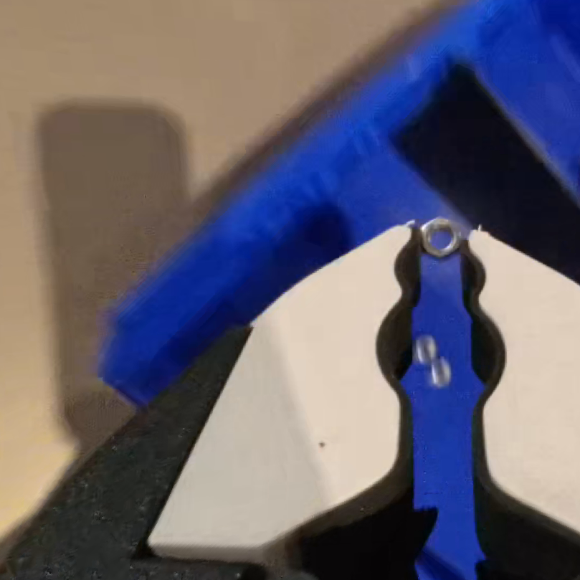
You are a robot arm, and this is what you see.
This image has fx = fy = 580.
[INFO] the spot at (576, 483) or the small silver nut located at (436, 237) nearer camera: the spot at (576, 483)
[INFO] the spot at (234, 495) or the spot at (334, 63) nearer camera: the spot at (234, 495)
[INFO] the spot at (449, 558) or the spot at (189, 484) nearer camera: the spot at (189, 484)
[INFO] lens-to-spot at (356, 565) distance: 7.2 centimeters
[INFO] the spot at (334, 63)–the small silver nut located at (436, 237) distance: 16.6 centimeters
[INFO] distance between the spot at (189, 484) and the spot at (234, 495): 0.6 centimeters
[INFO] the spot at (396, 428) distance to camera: 7.5 centimeters
